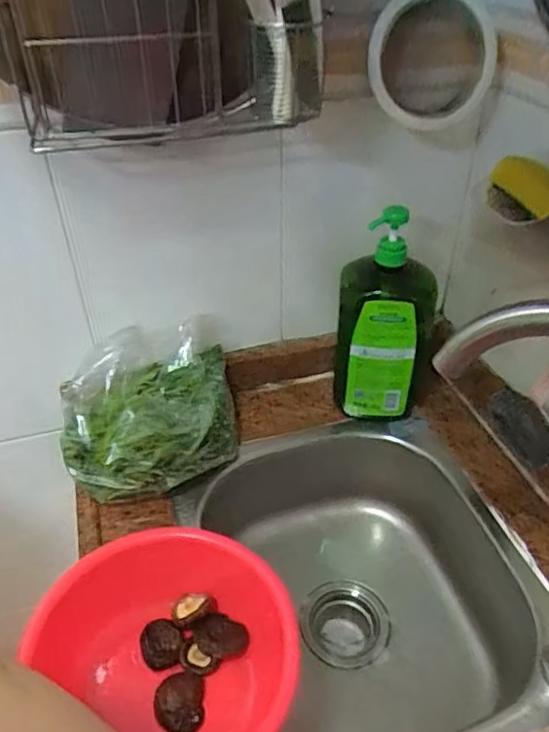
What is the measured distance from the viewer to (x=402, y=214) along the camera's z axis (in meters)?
0.653

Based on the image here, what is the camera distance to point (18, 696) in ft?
0.998

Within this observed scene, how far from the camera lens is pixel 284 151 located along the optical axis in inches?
26.17

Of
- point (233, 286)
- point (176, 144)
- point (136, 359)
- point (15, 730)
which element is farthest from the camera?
point (233, 286)

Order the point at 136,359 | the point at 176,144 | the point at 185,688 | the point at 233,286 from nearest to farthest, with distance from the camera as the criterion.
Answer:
the point at 185,688 < the point at 176,144 < the point at 136,359 < the point at 233,286

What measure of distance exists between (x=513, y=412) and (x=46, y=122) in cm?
57.5

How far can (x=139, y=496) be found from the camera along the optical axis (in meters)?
0.684

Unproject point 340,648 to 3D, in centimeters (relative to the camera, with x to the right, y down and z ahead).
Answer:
(8.5, 36.7, 76.0)

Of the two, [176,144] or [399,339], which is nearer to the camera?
[176,144]

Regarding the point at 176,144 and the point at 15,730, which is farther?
the point at 176,144

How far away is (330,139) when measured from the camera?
0.682 m

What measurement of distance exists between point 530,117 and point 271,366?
17.50 inches

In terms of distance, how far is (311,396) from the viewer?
84.8cm

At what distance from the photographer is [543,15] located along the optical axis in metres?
0.596

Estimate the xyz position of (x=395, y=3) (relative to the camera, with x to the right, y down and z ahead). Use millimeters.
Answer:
(121, -362, 584)

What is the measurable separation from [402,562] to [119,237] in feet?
1.849

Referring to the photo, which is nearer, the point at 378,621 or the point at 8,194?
the point at 8,194

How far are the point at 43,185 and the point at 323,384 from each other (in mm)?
457

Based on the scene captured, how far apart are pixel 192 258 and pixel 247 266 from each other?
0.078 metres

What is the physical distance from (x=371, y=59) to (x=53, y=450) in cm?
64.5

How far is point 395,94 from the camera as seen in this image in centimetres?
64.5

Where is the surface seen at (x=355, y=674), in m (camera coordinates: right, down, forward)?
(0.096, 0.363, 0.689)

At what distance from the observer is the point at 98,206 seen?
2.070 ft
